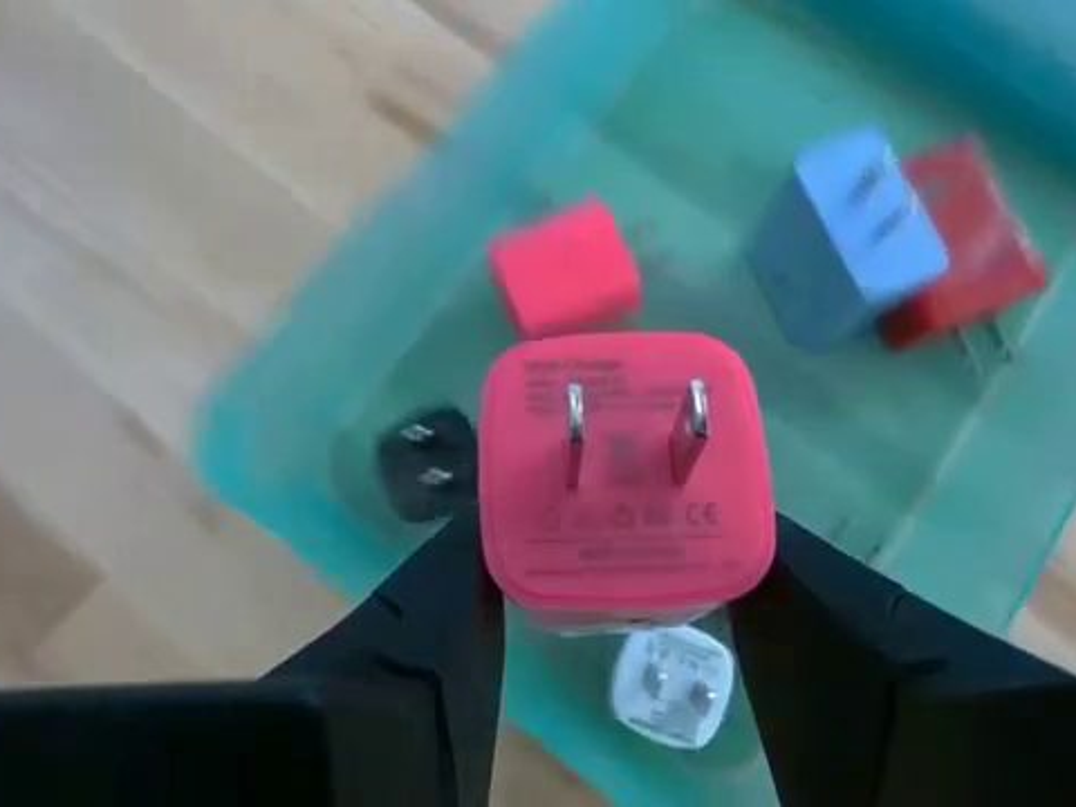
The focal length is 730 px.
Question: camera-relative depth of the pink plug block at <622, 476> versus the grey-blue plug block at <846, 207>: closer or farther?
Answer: Closer.

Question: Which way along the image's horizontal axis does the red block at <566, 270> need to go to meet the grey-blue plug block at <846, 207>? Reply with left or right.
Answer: Right.

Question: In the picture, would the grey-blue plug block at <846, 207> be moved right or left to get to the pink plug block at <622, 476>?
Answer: Left.

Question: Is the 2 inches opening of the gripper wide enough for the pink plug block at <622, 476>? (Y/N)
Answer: Y.

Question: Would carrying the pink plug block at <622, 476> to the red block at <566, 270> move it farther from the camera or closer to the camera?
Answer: Farther.

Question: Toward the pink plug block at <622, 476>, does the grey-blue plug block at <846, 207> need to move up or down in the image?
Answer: Down.

